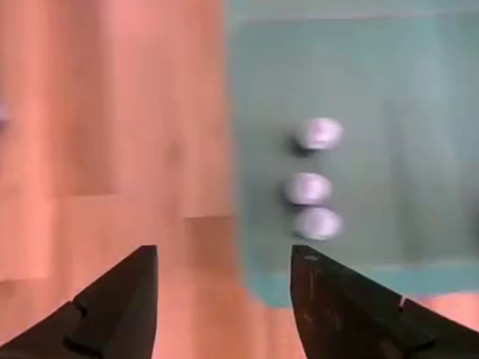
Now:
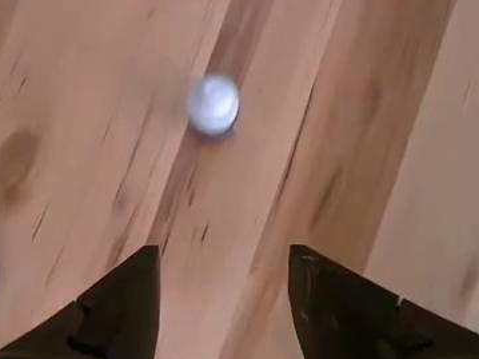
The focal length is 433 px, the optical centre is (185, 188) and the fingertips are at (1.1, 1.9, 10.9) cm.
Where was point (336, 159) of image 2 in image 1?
[73, 112]
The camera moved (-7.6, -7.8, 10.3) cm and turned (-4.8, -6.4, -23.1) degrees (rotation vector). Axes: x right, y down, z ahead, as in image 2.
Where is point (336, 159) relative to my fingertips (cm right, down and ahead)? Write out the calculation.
Same point in image 1: (73, 112)
Lens distortion: small
Without the rotation = (73, 112) rotated by (4.8, 6.4, 23.1) degrees = (166, 48)
Parallax in x = 166 - 336 = -170 px
Pixels from centre = 166 - 185 = -19 px
Depth = (focal length * move right - pixels from centre * move ahead) / parallax = (433 * (-7.6) - (-19) * 10.3) / (-170) = (-3290.8 - (-195.7)) / (-170) = -3095.1 / (-170) = 18.2 cm
Right of the camera = (x - centre x) * depth / focal length = (336 - 185) * 18.2 / 433 = 6.3 cm
Down from the camera = (y - centre y) * depth / focal length = (159 - 188) * 18.2 / 433 = -1.2 cm
From the fingertips = (right, down, depth) - fingertips = (6.3, -1.2, 18.2) - (1.1, 1.9, 10.9) = (5.2, -3.1, 7.3) cm
Between the fingers? no
